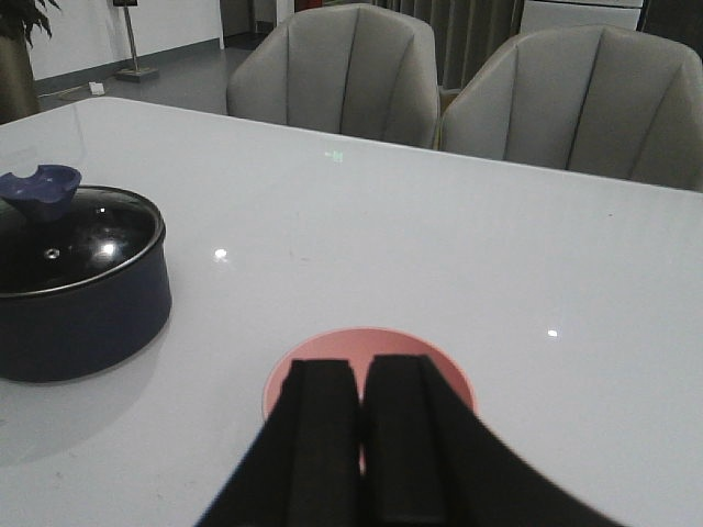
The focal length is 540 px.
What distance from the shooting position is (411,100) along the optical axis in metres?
1.10

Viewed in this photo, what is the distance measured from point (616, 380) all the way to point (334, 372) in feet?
1.35

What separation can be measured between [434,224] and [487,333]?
212mm

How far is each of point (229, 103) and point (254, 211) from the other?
23.96 inches

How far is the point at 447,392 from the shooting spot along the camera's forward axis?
0.10 meters

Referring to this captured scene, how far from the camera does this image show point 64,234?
0.42m

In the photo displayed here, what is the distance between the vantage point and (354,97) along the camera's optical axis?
122.6 cm

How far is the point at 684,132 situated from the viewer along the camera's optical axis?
92.0 centimetres

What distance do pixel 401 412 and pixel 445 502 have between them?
0.069 ft

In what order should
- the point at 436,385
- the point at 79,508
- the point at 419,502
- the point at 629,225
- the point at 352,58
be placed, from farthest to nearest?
the point at 352,58, the point at 629,225, the point at 79,508, the point at 436,385, the point at 419,502

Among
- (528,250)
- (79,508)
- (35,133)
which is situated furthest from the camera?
(35,133)

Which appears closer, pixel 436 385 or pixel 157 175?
pixel 436 385

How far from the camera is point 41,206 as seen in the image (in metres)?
0.41

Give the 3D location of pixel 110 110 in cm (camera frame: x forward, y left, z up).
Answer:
(104.3, 45.5, 26.9)

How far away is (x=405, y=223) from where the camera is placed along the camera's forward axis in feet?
2.21

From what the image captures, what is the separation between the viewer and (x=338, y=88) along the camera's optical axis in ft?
4.06

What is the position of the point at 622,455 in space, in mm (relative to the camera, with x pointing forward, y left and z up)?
(382, -192, -143)

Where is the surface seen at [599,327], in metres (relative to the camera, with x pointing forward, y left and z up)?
(0.505, -0.233, -0.071)

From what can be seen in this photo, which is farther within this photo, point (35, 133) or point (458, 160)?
point (35, 133)

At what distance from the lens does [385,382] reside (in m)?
0.11

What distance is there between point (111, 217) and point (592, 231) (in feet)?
1.77

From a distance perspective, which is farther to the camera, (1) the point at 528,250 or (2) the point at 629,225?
(2) the point at 629,225

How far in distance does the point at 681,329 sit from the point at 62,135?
3.052ft
